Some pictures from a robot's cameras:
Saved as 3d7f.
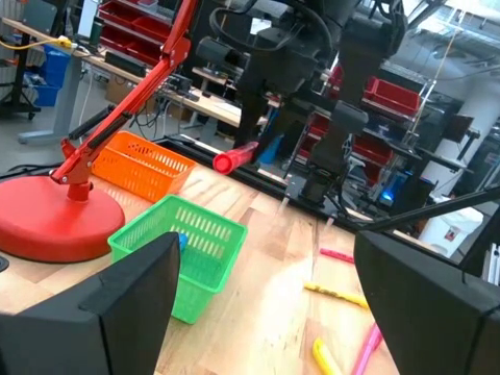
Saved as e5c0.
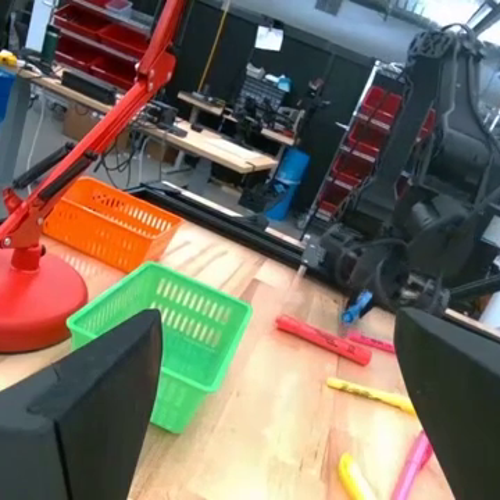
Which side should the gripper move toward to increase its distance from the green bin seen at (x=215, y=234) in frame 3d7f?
right
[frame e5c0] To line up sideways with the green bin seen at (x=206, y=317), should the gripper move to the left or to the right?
left
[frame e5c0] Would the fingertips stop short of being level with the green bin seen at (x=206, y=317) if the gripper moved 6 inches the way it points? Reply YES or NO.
YES
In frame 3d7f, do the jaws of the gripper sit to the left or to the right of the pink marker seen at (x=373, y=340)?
left
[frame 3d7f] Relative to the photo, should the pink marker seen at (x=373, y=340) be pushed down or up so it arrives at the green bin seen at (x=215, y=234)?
up
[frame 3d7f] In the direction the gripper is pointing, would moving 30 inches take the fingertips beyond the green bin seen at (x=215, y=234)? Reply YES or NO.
YES
